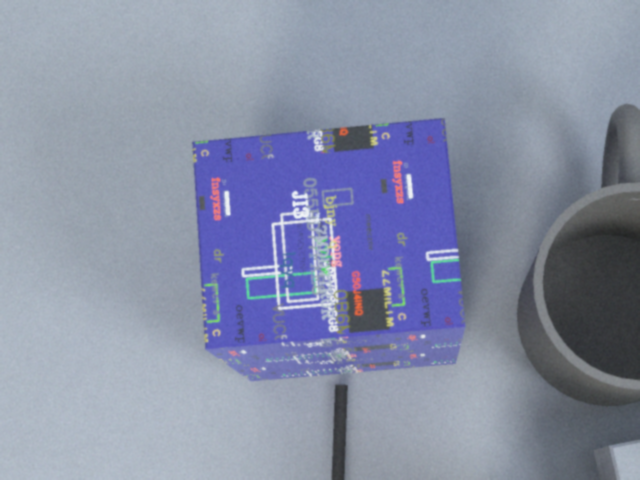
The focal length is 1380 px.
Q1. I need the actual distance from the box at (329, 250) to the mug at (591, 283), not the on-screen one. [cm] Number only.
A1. 15

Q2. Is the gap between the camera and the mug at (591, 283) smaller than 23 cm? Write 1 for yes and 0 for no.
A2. 0

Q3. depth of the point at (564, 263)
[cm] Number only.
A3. 54

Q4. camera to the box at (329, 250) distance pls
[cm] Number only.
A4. 43

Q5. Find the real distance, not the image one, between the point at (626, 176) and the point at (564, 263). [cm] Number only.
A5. 7

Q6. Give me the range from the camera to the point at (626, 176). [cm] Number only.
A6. 47

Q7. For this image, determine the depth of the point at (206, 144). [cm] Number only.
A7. 44

